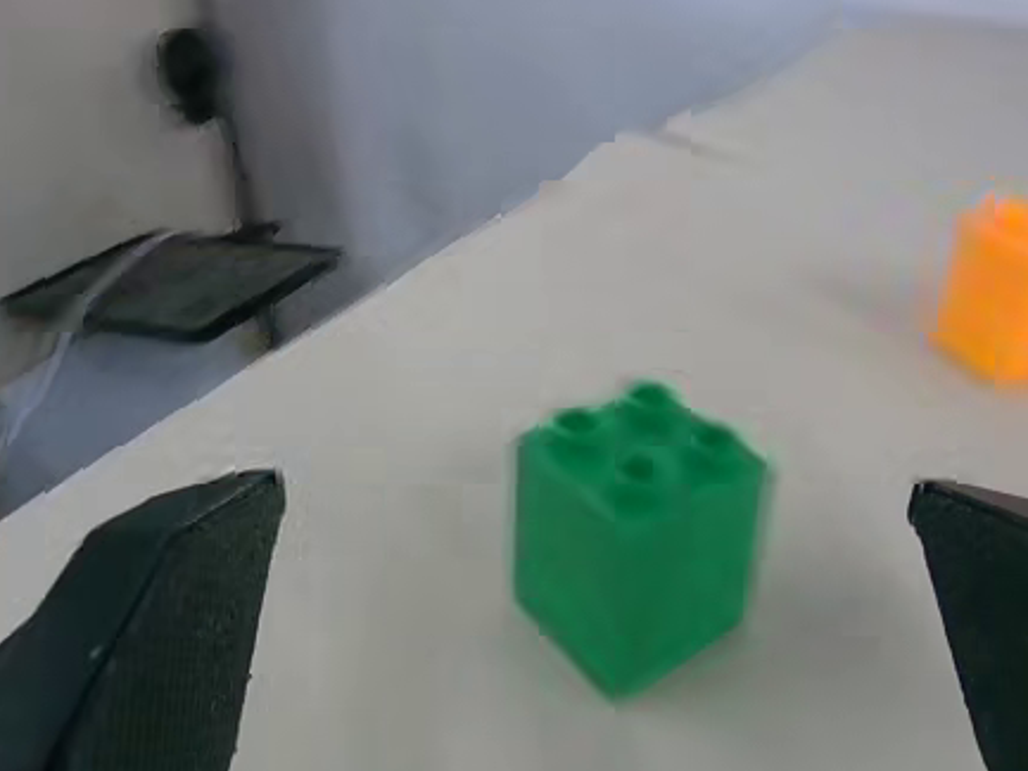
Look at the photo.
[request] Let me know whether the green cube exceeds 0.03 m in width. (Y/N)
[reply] Y
